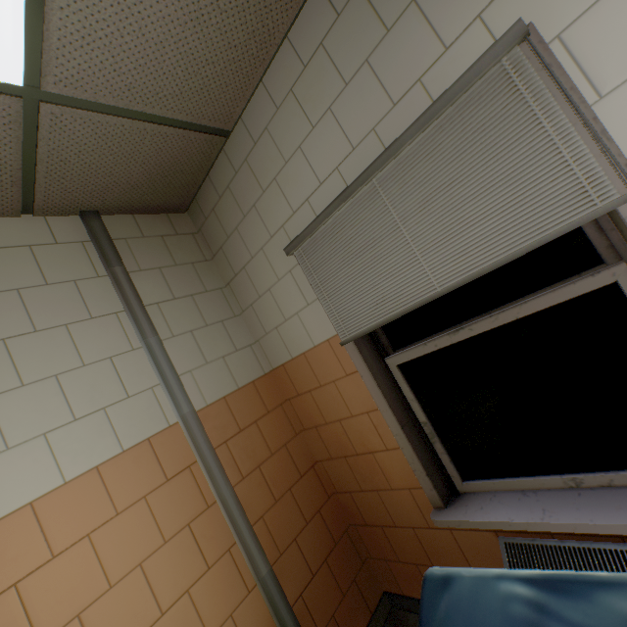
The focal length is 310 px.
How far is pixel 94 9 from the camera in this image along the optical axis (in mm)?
1128

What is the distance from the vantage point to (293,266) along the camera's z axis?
1.98 metres

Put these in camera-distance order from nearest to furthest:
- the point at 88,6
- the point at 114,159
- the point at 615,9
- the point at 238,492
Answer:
the point at 615,9
the point at 88,6
the point at 114,159
the point at 238,492

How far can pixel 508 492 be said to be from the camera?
1.59 meters

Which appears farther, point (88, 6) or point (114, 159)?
point (114, 159)

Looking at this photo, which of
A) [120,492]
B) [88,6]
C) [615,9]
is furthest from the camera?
[120,492]

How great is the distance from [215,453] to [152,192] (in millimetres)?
1744

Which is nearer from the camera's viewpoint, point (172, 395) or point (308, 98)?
point (308, 98)

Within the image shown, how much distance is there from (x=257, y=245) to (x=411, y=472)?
1712 mm

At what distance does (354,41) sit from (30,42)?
126 cm

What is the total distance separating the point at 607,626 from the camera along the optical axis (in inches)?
27.7

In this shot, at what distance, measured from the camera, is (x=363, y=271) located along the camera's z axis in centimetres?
159

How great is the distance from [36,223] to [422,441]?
2563 mm

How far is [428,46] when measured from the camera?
4.05 ft

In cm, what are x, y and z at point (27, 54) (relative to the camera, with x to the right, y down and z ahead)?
(-106, -96, 116)

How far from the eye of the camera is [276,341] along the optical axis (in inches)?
89.1

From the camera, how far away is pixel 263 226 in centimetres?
205

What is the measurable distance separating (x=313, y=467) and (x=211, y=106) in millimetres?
2409

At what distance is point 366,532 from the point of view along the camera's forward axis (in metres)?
2.19

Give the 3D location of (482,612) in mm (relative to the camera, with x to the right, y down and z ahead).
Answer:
(467, 827, 867)

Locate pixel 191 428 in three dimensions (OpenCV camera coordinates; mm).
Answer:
(-713, 673, 1833)

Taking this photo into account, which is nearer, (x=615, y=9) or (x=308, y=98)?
(x=615, y=9)

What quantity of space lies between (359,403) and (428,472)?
0.53 meters
